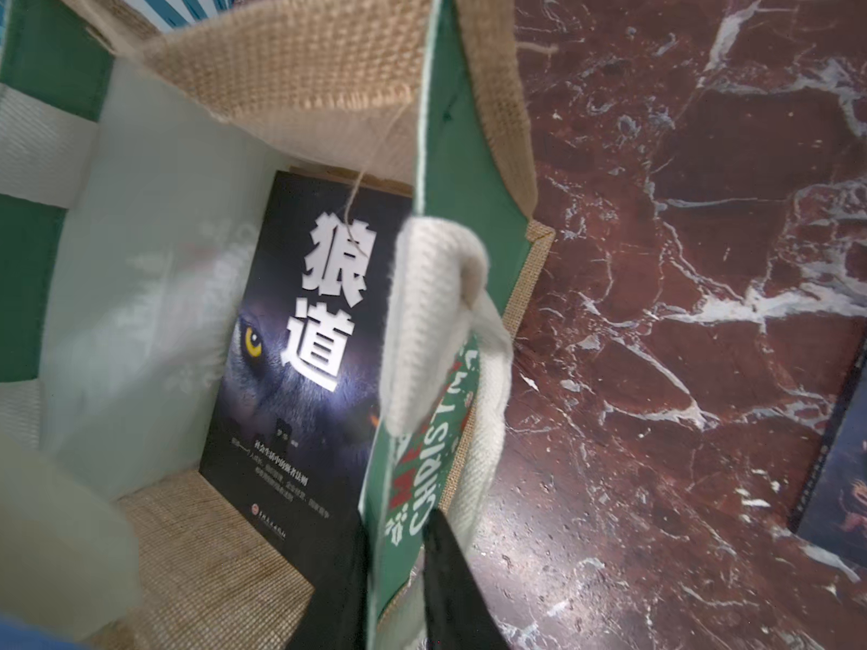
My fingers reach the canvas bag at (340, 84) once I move one centimetre left, ten centimetres up and four centimetres forward.
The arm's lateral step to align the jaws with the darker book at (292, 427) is six centimetres left.
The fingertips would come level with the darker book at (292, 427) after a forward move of eleven centimetres.
